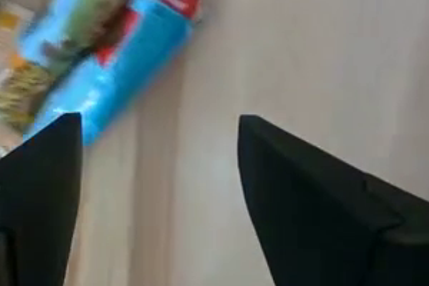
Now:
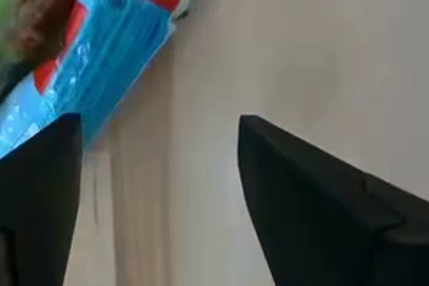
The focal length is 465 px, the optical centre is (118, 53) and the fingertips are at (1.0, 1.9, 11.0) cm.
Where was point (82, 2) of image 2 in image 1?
[136, 10]
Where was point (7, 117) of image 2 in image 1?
[72, 84]
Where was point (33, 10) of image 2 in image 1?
[104, 14]
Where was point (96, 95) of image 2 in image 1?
[135, 72]
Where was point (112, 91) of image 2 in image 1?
[146, 70]
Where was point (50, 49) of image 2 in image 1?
[109, 39]
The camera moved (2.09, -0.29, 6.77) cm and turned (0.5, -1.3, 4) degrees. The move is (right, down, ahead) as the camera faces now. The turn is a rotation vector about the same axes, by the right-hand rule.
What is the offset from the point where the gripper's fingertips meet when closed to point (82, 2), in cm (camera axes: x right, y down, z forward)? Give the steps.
In image 1: (136, 10)
Lens distortion: small
Corrected for the turn = (136, 10) rotated by (-0.5, 1.3, -4) degrees = (144, 13)
Parallax in x = 144 - 82 = 62 px
Pixels from centre = 144 - 118 = 26 px
Depth = (focal length * move right - pixels from centre * move ahead) / parallax = (465 * 2.09 - 26 * 6.77) / 62 = (971.85 - 176.02) / 62 = 795.83 / 62 = 12.8 cm
Right of the camera = (x - centre x) * depth / focal length = (82 - 118) * 12.8 / 465 = -1.0 cm
Down from the camera = (y - centre y) * depth / focal length = (2 - 53) * 12.8 / 465 = -1.4 cm
Offset = (right, down, depth) - fingertips = (-1.0, -1.4, 12.8) - (1.0, 1.9, 11.0) = (-2.0, -3.3, 1.8) cm
Between the fingers? no
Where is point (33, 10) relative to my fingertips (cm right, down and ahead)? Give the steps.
In image 1: (104, 14)
Lens distortion: small
Corrected for the turn = (104, 14) rotated by (-0.5, 1.3, -4) degrees = (112, 19)
Parallax in x = 112 - 33 = 79 px
Pixels from centre = 112 - 118 = -6 px
Depth = (focal length * move right - pixels from centre * move ahead) / parallax = (465 * 2.09 - (-6) * 6.77) / 79 = (971.85 - (-40.62)) / 79 = 1012.47 / 79 = 12.8 cm
Right of the camera = (x - centre x) * depth / focal length = (33 - 118) * 12.8 / 465 = -2.3 cm
Down from the camera = (y - centre y) * depth / focal length = (10 - 53) * 12.8 / 465 = -1.2 cm
Offset = (right, down, depth) - fingertips = (-2.3, -1.2, 12.8) - (1.0, 1.9, 11.0) = (-3.3, -3.1, 1.8) cm
Between the fingers? no
